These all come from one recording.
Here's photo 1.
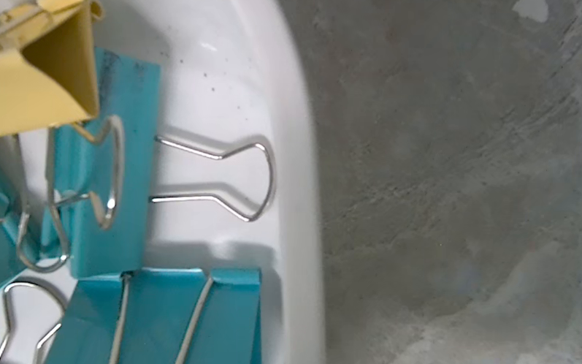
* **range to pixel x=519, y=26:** 13.4 cm
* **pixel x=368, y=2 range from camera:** 13.7 cm
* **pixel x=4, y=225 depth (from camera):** 13.7 cm
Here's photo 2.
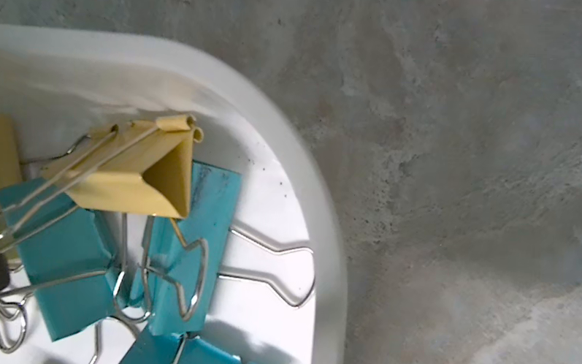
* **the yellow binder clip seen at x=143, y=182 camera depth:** 16.5 cm
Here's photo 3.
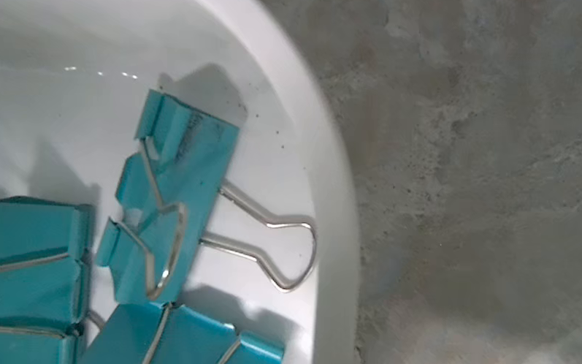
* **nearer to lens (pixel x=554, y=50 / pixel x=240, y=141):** pixel x=554, y=50
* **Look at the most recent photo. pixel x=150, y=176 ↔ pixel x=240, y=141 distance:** 3.0 cm
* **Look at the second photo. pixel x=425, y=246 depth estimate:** 15.7 cm
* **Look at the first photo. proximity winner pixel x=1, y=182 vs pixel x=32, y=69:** pixel x=32, y=69
